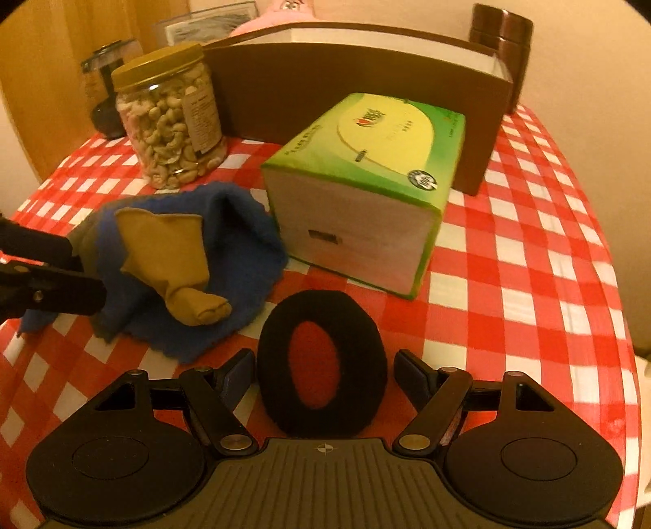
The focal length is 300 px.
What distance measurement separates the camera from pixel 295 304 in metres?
0.16

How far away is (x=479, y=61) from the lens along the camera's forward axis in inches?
12.19

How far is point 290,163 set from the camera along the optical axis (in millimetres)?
149

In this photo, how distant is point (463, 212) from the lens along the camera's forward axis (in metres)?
0.24

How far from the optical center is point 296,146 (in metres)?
0.15

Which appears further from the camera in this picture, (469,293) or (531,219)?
(531,219)

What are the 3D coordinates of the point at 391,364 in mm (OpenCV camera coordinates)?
(37, 45, 159)

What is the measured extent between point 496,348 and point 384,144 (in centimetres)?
13.8

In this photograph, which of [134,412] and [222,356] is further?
[222,356]

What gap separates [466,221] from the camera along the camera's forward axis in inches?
9.17

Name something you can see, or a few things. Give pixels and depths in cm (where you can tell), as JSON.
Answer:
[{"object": "red checked tablecloth", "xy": [529, 265], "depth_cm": 20.4}, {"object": "black foam ring", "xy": [321, 361]}]

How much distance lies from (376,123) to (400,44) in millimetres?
329

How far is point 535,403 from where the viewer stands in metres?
0.07

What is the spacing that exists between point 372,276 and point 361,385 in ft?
0.26

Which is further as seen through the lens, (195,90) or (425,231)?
(195,90)

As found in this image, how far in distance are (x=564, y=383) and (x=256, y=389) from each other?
19.1cm

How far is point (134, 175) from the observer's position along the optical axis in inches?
11.98

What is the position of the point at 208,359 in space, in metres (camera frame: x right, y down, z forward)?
(-0.067, 0.046, 0.167)
